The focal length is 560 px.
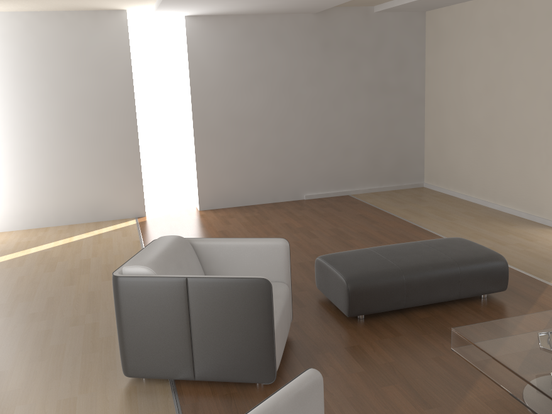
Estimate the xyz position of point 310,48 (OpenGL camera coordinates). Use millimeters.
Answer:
(461, 2127, -7466)

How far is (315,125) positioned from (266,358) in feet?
16.8

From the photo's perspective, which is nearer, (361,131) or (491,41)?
(491,41)

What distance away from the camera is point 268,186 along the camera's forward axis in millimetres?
7693

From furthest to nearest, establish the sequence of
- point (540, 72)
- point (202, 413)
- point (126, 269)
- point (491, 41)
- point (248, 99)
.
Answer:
point (248, 99) → point (491, 41) → point (540, 72) → point (126, 269) → point (202, 413)

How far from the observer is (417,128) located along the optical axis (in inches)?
321

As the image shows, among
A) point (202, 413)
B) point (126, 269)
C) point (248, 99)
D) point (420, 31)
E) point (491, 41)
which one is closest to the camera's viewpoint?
point (202, 413)

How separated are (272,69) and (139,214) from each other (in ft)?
8.51

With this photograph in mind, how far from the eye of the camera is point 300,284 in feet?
15.2

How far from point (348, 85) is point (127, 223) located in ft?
11.5

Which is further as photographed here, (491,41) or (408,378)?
(491,41)

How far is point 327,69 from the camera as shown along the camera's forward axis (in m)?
7.59

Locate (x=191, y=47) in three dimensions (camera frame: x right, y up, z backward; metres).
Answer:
(-1.07, 2.02, -7.02)

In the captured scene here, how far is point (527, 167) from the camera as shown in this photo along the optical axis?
20.5 ft

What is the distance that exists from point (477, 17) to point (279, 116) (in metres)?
2.74

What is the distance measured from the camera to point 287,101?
7.52m

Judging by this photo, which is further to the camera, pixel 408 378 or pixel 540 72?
pixel 540 72

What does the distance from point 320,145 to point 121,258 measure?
3.39 metres

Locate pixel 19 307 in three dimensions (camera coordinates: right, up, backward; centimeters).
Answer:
(-204, -80, -442)

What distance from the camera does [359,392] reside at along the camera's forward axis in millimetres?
3038

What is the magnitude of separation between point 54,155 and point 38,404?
4.38 m

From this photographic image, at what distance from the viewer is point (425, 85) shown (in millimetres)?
8058

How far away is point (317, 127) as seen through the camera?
25.3 ft
